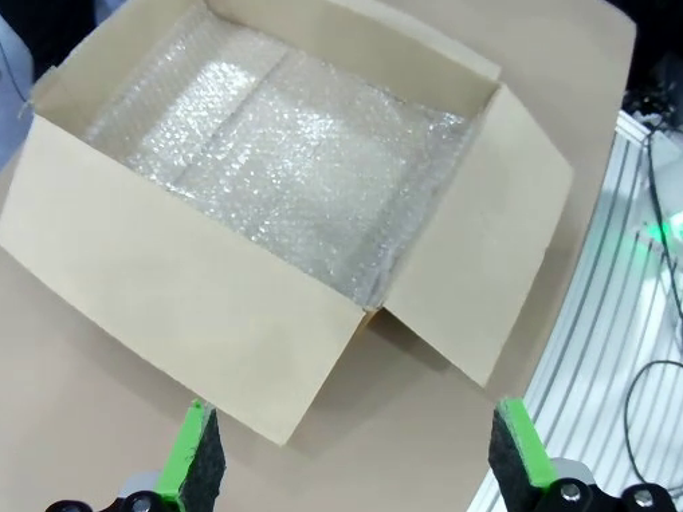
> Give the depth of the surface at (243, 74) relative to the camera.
Roughly 50cm from the viewpoint.
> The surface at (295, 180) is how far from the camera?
About 47cm from the camera.
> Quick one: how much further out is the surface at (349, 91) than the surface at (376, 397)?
The surface at (349, 91) sits 9cm further back.
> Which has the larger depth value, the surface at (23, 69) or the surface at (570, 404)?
That would be the surface at (23, 69).
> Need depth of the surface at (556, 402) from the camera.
Depth: 58cm.
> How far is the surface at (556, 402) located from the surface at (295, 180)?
Roughly 44cm.
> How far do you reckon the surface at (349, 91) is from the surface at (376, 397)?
Estimated: 32cm.
